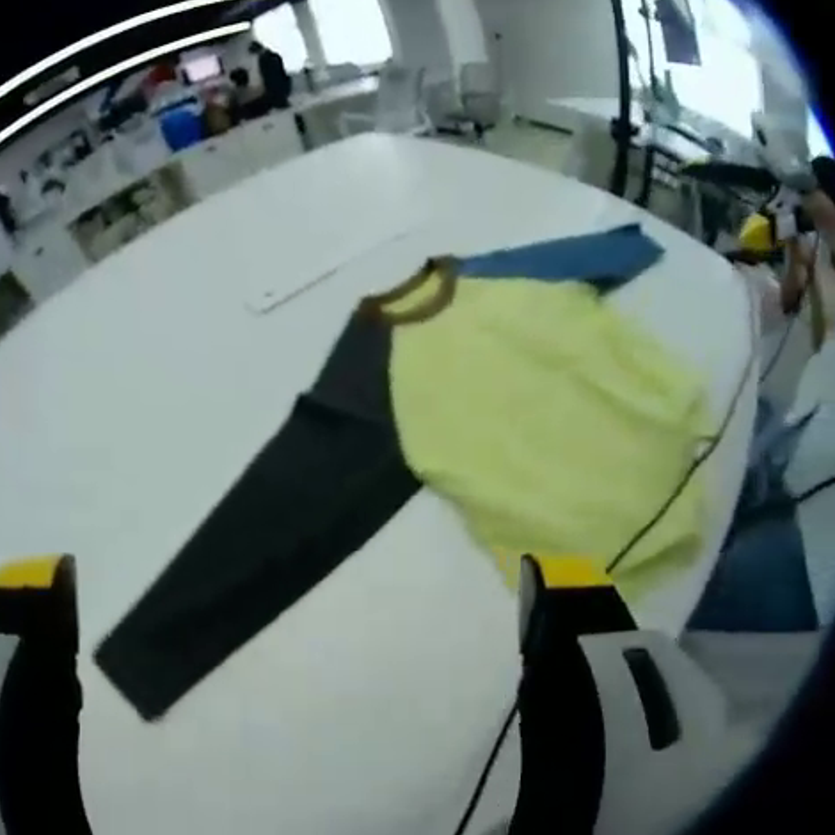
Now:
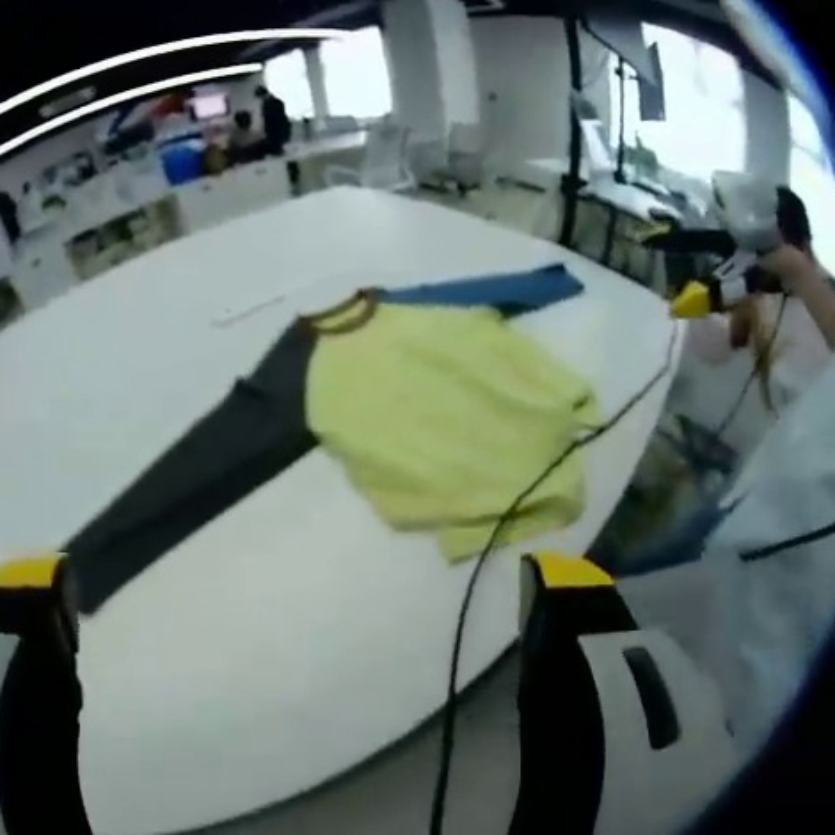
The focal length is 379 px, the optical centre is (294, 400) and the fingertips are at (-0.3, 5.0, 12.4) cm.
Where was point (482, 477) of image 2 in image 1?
[604, 509]
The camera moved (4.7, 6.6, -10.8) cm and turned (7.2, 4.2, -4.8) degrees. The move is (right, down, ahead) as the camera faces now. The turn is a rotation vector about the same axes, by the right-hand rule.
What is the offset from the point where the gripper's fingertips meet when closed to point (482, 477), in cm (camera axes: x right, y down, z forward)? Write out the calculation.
In image 1: (604, 509)
Lens distortion: too large to triangulate
Estimated depth ~ 31.6 cm
Right of the camera ~ 17.5 cm
Down from the camera ~ 7.1 cm
Offset = (right, down, depth) - fingertips = (17.5, 7.1, 31.6) - (-0.3, 5.0, 12.4) = (17.8, 2.1, 19.2) cm
Would closing now pinch that exact spot? no
